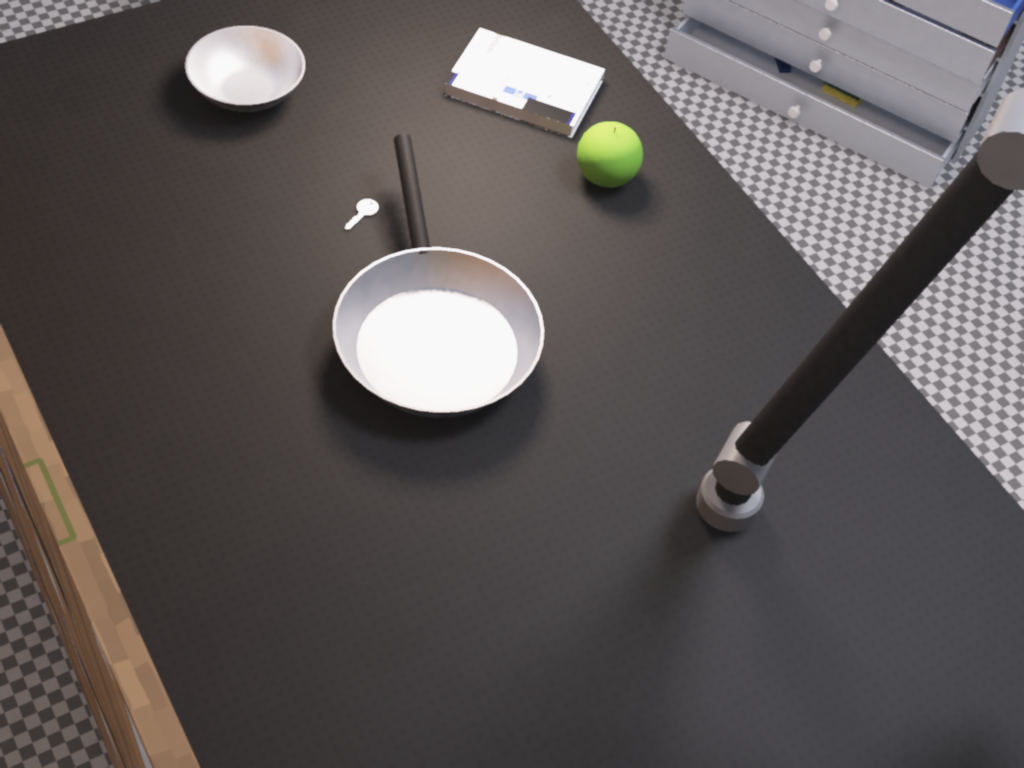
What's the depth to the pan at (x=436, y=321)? That's 5.4 feet.
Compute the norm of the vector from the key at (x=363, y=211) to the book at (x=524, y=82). approx 1.0 feet
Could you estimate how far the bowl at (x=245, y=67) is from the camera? Roughly 6.1 feet from the viewpoint.
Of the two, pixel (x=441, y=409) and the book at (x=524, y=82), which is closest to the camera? Pixel (x=441, y=409) is nearer.
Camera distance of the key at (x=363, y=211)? Approximately 5.7 feet.
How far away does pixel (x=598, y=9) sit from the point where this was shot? I'd estimate 11.4 feet.
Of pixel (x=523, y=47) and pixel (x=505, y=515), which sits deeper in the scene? Pixel (x=523, y=47) is more distant.
